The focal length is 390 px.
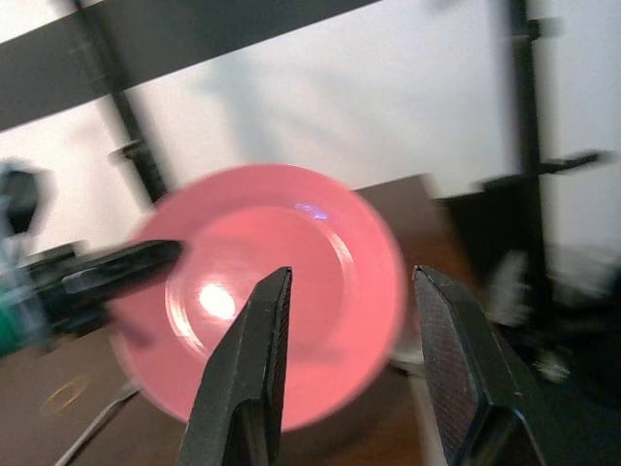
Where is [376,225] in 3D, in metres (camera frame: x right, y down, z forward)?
(0.049, -0.002, 0.291)

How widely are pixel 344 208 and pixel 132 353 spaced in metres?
0.18

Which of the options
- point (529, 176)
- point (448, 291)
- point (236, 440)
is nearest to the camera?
point (236, 440)

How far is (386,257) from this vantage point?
0.931ft

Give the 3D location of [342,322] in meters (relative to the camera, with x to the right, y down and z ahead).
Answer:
(0.022, 0.068, 0.284)

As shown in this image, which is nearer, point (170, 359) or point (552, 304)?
point (170, 359)

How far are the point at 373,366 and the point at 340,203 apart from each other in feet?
0.40

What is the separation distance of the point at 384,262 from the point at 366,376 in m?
0.08

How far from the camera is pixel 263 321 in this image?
81 millimetres

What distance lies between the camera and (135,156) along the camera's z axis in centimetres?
83.3

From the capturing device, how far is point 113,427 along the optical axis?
0.35 m

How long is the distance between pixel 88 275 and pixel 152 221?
0.201 feet

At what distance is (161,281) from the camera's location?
297 mm

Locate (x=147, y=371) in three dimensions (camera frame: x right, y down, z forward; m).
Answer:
(-0.110, 0.097, 0.266)

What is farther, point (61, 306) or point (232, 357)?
point (61, 306)

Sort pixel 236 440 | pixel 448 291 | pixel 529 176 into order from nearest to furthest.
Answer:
pixel 236 440 < pixel 448 291 < pixel 529 176

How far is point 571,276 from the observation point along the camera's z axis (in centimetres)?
94.3

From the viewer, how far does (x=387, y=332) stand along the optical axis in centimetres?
26.0

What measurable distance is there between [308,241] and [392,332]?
0.10m

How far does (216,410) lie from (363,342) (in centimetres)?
21.1

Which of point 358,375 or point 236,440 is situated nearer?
point 236,440

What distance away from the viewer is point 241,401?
0.07 metres

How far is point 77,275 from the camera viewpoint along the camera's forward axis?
0.801ft
